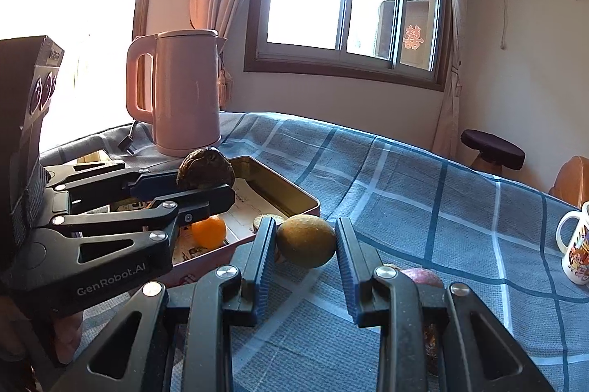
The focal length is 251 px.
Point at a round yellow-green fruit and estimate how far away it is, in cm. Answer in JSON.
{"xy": [307, 241], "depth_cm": 10.8}
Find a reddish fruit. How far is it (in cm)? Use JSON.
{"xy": [420, 276], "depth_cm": 14.4}
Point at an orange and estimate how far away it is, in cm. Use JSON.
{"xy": [209, 228], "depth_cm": 22.1}
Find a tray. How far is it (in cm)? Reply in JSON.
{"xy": [284, 189], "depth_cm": 29.4}
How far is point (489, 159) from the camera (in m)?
1.55
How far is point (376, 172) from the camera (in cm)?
37.9
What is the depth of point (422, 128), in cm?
207.8
